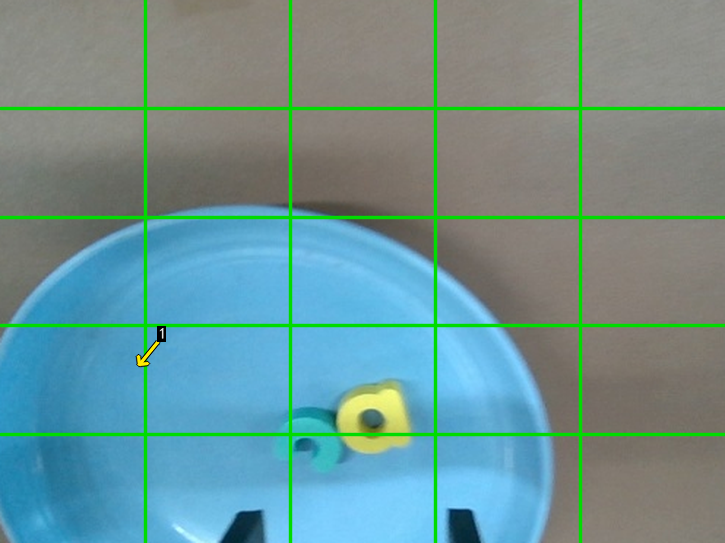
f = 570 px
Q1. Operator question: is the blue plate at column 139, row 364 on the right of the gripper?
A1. No.

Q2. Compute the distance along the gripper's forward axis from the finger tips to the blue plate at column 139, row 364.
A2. The along-axis distance from the fingertips to the blue plate at column 139, row 364 works out to 4.4cm.

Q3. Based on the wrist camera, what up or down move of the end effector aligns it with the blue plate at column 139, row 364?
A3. Relative to where the jaws point in the wrist view, the blue plate at column 139, row 364 is 4.5cm up.

